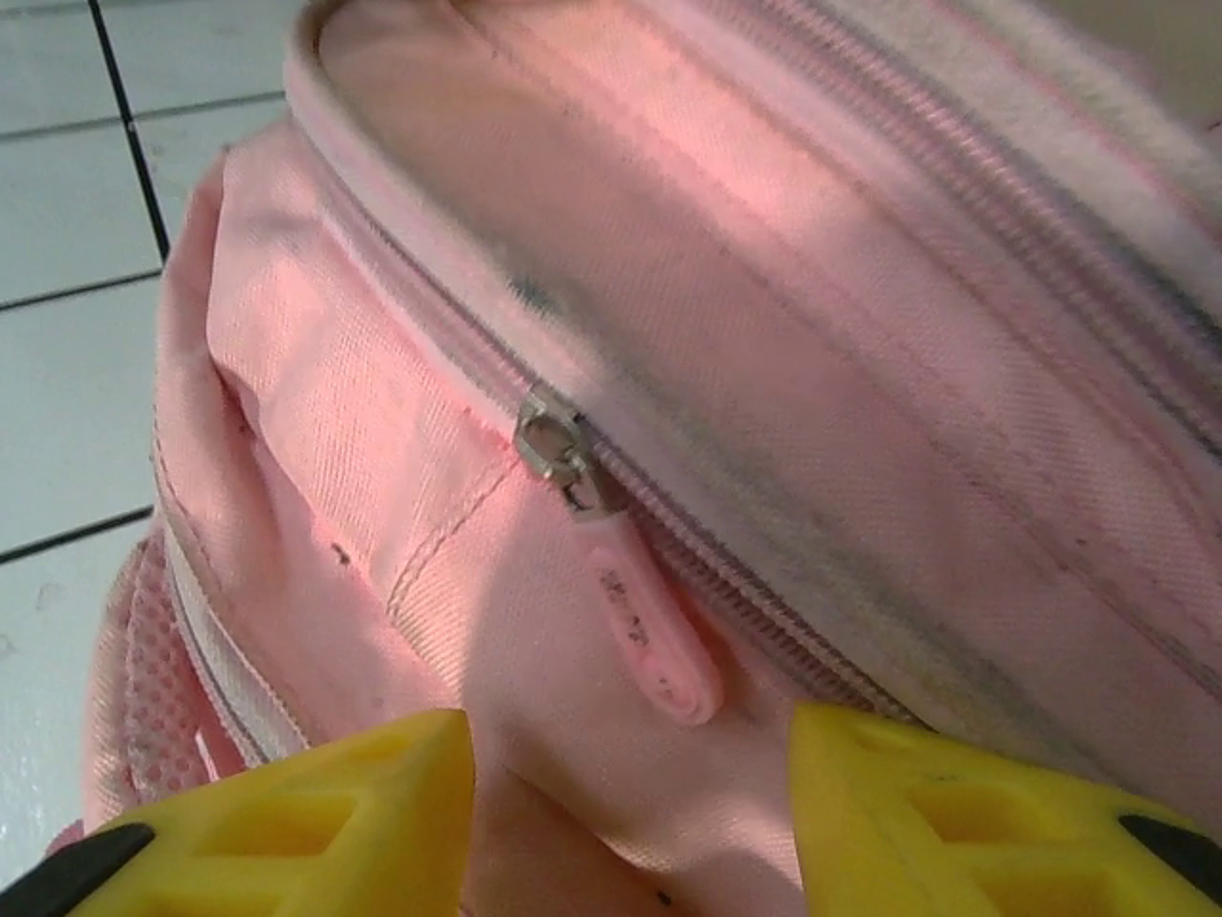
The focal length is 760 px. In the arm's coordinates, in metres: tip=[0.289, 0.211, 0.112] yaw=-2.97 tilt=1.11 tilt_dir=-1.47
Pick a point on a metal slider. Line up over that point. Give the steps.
Metal slider: at (556, 446)
Spot straight below the gripper: (626, 745)
Gap right in the picture ≈ -0.011 m
Gap up in the picture ≈ 0.027 m
Picture right, in the arm's axes = (cos(yaw), sin(yaw)) = (cos(-2.97), sin(-2.97)) = (-0.985, -0.171)
Picture up, in the arm's axes = (-sin(yaw), cos(yaw)) = (0.171, -0.985)
Move = gap right * picture right + gap up * picture up = -0.011 * (-0.985, -0.171) + 0.027 * (0.171, -0.985) = (0.015, -0.025) m
Goal = tip + move = (0.289, 0.211) + (0.015, -0.025) = (0.304, 0.186) m
Length of the move = sqrt(0.015^2 + (-0.025)^2) = 0.029 m
Already lined up (within 0.02 m)? 0.029 >= 0.02, so no
